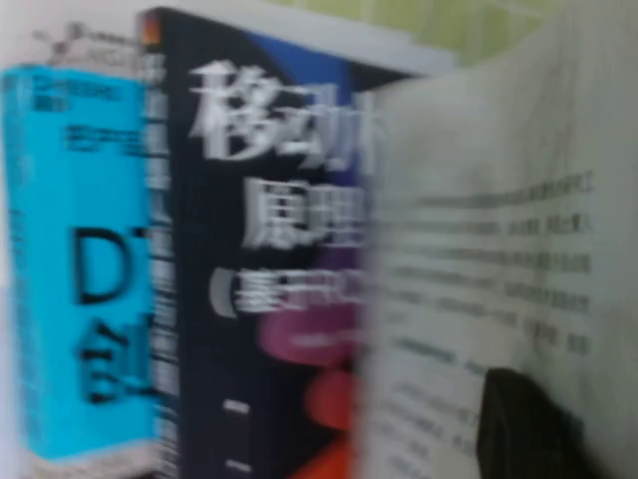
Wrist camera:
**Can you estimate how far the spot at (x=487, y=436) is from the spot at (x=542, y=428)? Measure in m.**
Best guess: 0.020 metres.

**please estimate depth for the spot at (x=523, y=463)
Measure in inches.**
Estimated at 3.2 inches.

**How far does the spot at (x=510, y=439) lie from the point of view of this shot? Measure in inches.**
Somewhere near 3.5 inches.

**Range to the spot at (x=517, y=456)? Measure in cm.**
Roughly 8.3 centimetres from the viewpoint.

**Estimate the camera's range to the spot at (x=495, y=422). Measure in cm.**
I'd say 10.2 centimetres.

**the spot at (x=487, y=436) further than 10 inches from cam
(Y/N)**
N

